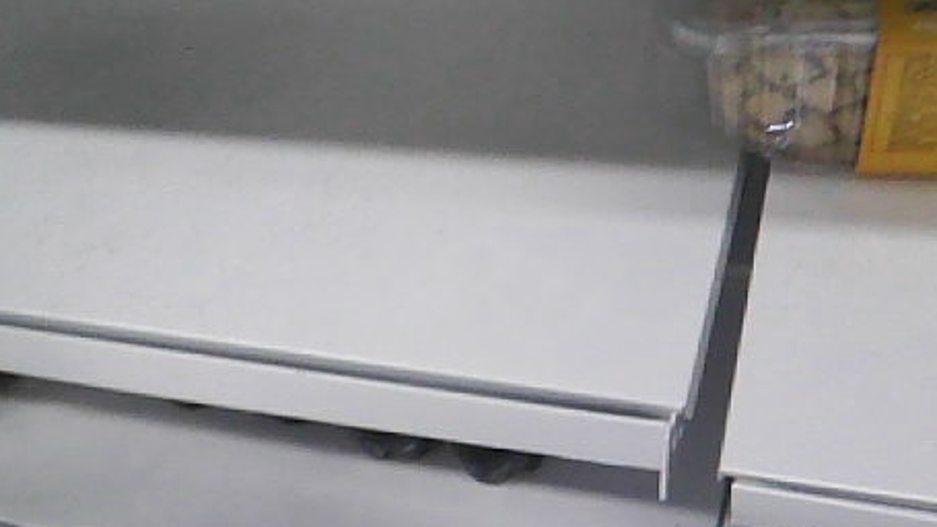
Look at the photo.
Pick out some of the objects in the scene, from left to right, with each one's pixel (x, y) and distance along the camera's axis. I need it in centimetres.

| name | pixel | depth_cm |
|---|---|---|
| glass jar | [379, 445] | 77.4 |
| glass jar | [484, 464] | 74.0 |

